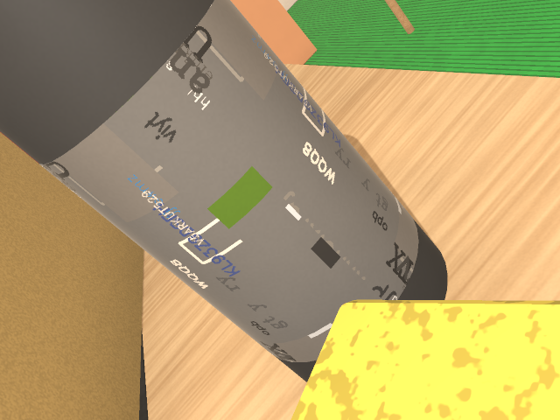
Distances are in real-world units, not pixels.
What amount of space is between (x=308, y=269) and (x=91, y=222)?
0.596 feet

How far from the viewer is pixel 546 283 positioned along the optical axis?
0.134 m

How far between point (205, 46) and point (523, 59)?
5.088ft

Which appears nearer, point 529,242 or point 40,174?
point 529,242

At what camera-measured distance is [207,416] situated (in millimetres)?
182

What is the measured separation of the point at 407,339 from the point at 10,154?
0.720 ft

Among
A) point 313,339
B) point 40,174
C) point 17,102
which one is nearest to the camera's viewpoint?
point 17,102

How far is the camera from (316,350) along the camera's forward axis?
0.141 metres

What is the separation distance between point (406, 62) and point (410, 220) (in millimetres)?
1852

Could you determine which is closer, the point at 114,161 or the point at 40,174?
the point at 114,161

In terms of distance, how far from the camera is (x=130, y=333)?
0.789 ft

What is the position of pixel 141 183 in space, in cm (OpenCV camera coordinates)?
(-2.7, -0.5, 11.2)

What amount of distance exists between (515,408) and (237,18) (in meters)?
0.087

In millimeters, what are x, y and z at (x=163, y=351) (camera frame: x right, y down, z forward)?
(-45, 55, 227)

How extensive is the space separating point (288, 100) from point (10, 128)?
5.4 centimetres

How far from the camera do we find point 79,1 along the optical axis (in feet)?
0.318

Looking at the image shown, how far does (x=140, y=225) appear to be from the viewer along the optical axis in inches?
4.77

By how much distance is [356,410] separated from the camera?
0.098 metres

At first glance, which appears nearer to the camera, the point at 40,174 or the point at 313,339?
the point at 313,339

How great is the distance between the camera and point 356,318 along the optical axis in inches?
4.46

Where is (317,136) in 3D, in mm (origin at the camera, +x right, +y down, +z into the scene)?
(8, -16, 127)

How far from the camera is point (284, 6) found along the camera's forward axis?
3274 mm

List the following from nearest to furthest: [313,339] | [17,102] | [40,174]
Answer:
[17,102] < [313,339] < [40,174]
